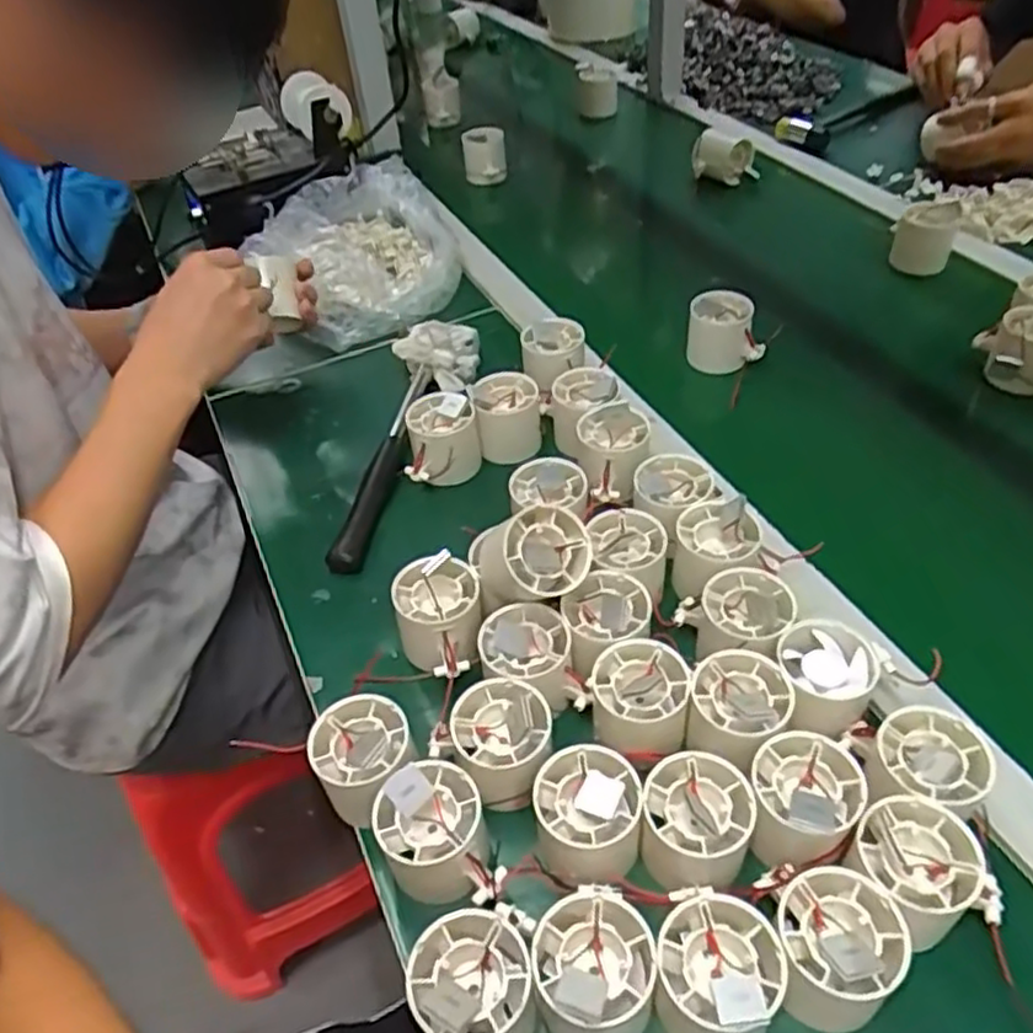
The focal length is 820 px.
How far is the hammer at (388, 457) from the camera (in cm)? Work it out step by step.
Edges: (433, 319), (354, 574)
True size parallel to the image plane ≈ 22.1 cm
Size in the image = √((433 - 354)² + (574 - 319)²) = 267 px
Depth = focal length · true size / size in the image = 820 · 22.1 / 267 = 67.9 cm
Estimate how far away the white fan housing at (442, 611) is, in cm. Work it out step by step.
Edges: (441, 550), (441, 672)
True size parallel to the image plane ≈ 7.8 cm
Size in the image = 672 - 550 = 122 px
Depth = focal length · true size / size in the image = 820 · 7.8 / 122 = 52.4 cm
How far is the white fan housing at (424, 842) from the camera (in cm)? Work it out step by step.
Edges: (430, 759), (430, 905)
True size parallel to the image plane ≈ 7.5 cm
Size in the image = 905 - 759 = 146 px
Depth = focal length · true size / size in the image = 820 · 7.5 / 146 = 42.1 cm
